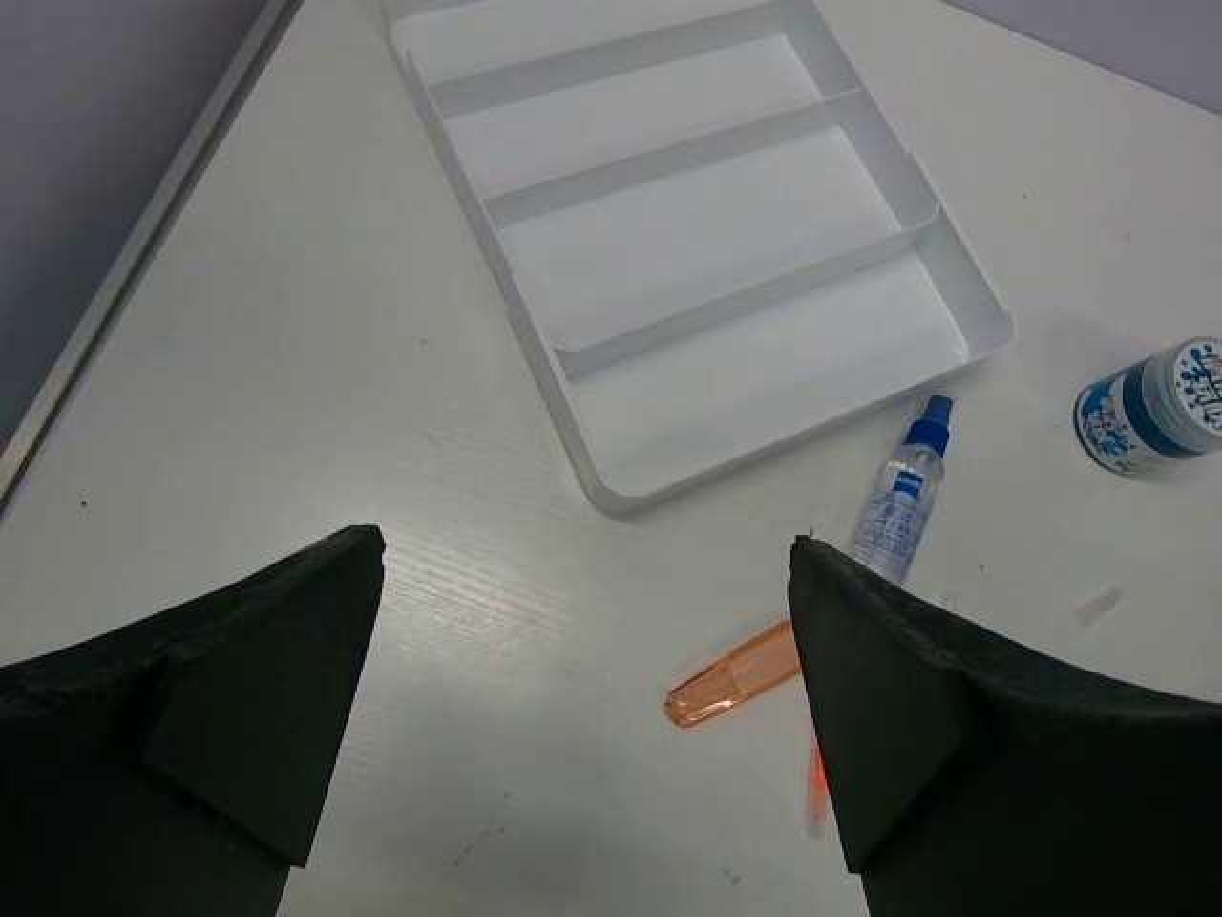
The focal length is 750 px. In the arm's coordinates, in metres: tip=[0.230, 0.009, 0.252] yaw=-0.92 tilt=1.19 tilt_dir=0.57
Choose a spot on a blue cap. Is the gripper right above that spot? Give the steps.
Blue cap: at (930, 430)
Spot straight below the gripper: (510, 640)
Error right in the picture ≈ 0.231 m
Error up in the picture ≈ 0.119 m
Picture right, in the arm's axes = (cos(yaw), sin(yaw)) = (cos(-0.92), sin(-0.92)) = (0.606, -0.796)
Picture up, in the arm's axes = (-sin(yaw), cos(yaw)) = (0.796, 0.606)
Move = error right × picture right + error up × picture up = 0.231 × (0.606, -0.796) + 0.119 × (0.796, 0.606) = (0.235, -0.112) m
Target = tip + move = (0.230, 0.009) + (0.235, -0.112) = (0.465, -0.103) m
Distance to move = √(0.235² + (-0.112)²) = 0.260 m
Lined up (within 0.02 m)? 0.260 ≥ 0.02, so no
